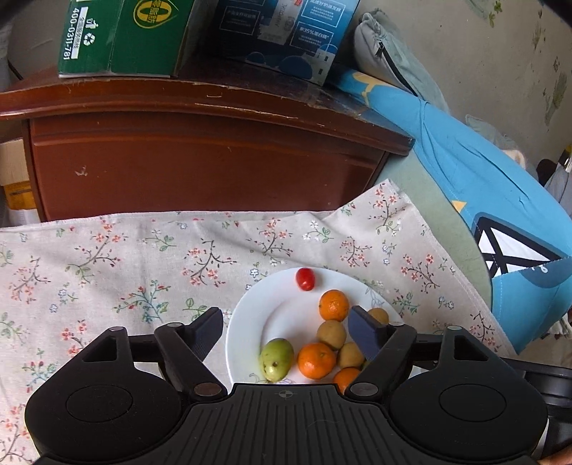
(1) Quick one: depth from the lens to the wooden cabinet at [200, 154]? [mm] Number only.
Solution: 254
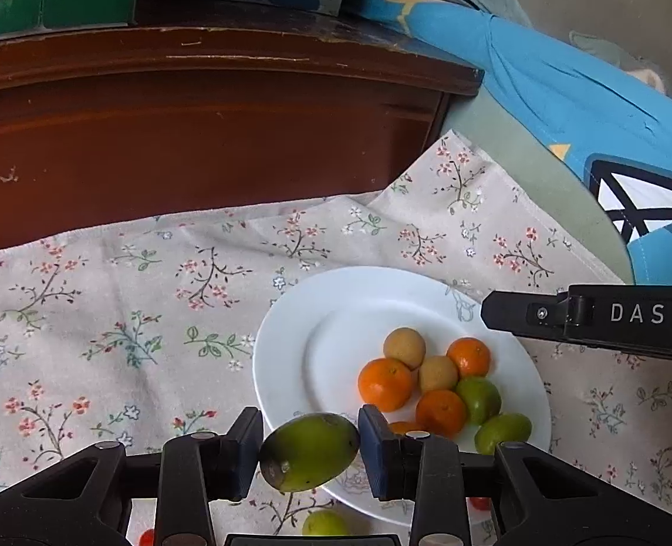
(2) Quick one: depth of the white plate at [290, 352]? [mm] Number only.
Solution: 268
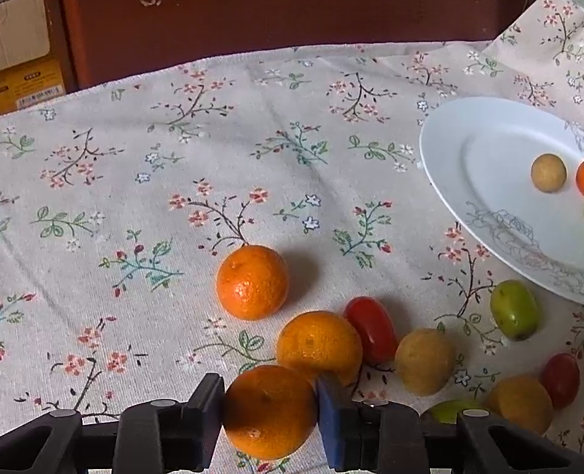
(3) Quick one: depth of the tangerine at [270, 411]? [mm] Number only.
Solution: 133
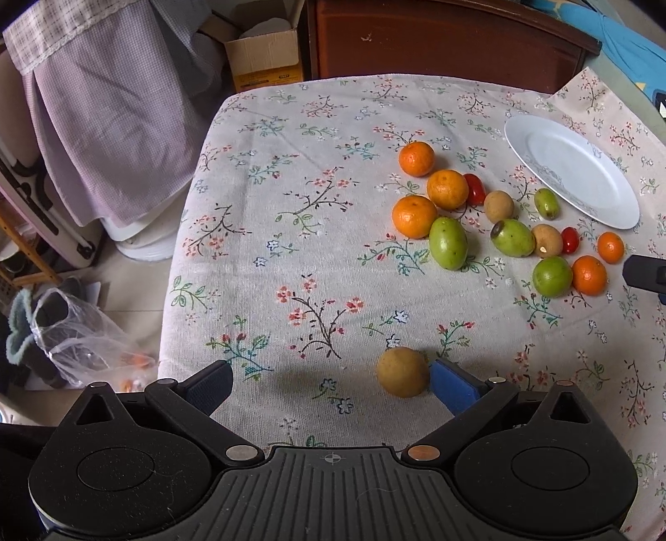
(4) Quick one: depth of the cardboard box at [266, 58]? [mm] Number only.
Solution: 422
